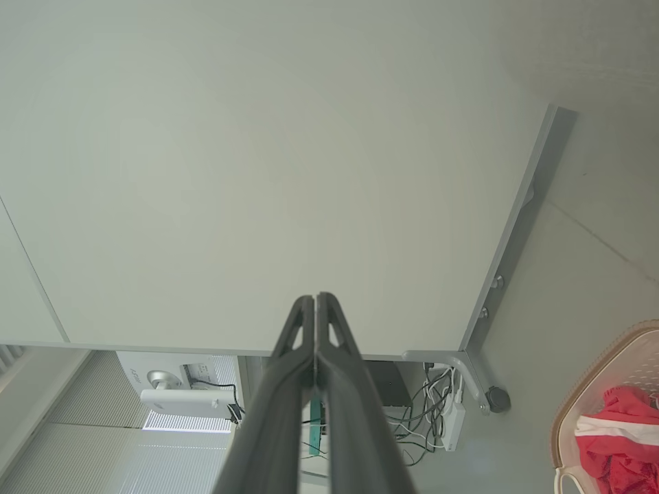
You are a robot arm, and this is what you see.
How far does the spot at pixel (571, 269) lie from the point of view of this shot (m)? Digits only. 0.667
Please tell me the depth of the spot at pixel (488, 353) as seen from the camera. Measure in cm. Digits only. 96.4
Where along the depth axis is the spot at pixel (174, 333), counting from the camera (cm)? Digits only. 90.4
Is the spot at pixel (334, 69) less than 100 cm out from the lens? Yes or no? Yes
